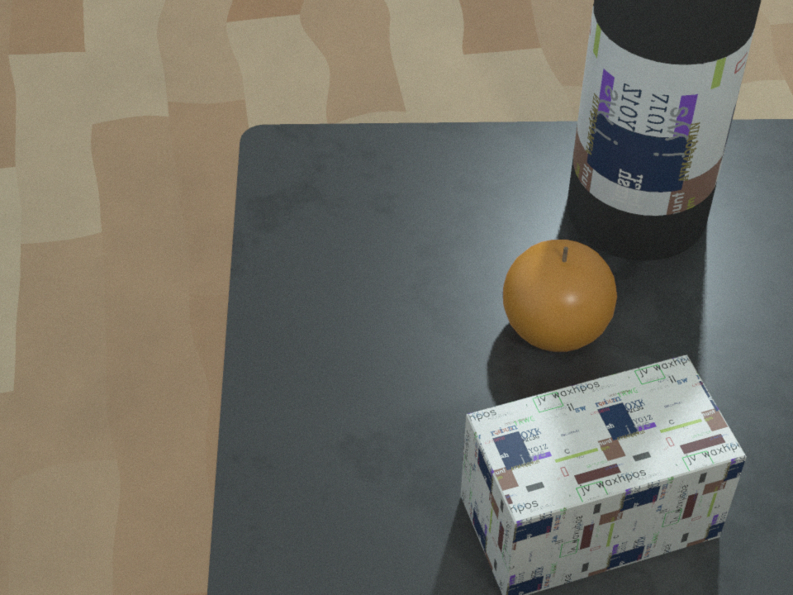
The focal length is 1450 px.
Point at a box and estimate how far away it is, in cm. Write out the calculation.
Pixel: (598, 475)
Edges: (468, 513), (732, 434)
Size in the image = sqrt((732 - 468)**2 + (513 - 434)**2) = 276 px
Real size ~ 14.1 cm
Depth = focal length * real size / size in the image = 1450 * 14.1 / 276 = 74.1 cm
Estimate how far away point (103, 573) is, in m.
0.745
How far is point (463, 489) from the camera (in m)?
0.763
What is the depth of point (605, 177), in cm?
84.5
